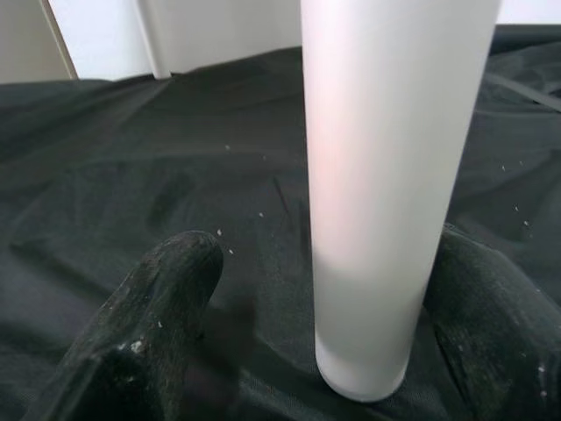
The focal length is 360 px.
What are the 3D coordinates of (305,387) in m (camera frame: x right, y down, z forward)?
(0.007, 0.053, 0.103)

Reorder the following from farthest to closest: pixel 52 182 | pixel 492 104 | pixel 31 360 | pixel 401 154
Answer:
pixel 492 104 → pixel 52 182 → pixel 31 360 → pixel 401 154

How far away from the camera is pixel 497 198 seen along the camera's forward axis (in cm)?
18.6

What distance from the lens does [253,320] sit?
0.124 metres

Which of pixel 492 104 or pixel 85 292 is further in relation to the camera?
pixel 492 104

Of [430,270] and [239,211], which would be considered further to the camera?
[239,211]

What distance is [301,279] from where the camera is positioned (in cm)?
14.0

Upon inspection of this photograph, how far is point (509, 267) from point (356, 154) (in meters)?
0.039

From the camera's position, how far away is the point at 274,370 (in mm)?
108

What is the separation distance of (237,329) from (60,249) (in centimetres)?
10.5

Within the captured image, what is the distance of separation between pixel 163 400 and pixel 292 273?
8.2cm

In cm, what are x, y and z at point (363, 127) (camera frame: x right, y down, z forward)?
(1.4, -1.4, 6.1)

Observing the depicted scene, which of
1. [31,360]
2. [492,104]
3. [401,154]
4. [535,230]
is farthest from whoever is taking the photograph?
[492,104]

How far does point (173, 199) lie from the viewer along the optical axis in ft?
0.651

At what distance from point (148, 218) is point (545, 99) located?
1.115 ft

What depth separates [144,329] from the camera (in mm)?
61

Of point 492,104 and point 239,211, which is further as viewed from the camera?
point 492,104

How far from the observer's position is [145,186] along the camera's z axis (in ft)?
0.685

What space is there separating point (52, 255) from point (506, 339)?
0.180m

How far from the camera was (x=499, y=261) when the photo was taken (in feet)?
0.235

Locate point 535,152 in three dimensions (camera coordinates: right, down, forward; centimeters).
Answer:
(16.7, -3.5, 23.2)

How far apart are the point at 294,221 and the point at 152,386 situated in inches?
4.66

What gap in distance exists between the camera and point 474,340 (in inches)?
2.73
